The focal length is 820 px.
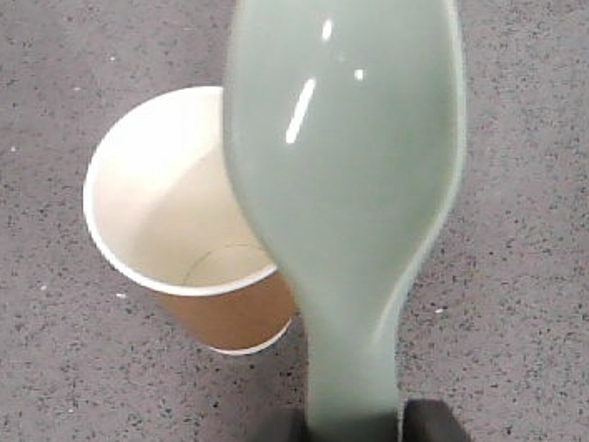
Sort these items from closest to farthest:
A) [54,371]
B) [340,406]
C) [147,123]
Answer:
1. [340,406]
2. [147,123]
3. [54,371]

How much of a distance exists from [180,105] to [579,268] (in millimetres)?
227

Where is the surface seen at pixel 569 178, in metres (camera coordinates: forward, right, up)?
(0.447, 0.152, 0.023)

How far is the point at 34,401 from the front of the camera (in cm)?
40.2

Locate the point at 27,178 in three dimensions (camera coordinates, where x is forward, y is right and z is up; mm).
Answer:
(458, -144, 22)

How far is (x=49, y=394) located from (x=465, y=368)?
20.3 centimetres

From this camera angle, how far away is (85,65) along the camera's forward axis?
49.1 centimetres

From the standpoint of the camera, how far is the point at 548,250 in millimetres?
428

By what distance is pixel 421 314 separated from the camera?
0.41m

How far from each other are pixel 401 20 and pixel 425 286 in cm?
28.3

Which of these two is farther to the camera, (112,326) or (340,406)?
(112,326)

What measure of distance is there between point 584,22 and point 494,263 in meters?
0.17

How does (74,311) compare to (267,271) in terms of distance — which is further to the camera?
(74,311)

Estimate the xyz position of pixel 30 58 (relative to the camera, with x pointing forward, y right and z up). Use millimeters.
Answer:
(494, -152, 93)

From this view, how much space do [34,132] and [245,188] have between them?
1.194ft

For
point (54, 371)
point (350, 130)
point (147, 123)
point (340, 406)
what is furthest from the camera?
point (54, 371)

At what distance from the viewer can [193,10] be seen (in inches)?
19.92

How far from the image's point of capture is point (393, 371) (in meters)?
0.12

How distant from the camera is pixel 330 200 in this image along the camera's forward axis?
0.14m

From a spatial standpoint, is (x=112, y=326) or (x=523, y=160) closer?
(x=112, y=326)

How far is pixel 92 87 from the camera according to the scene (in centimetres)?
48.4

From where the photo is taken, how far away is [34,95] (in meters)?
0.48

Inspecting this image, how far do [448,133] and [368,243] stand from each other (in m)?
0.03
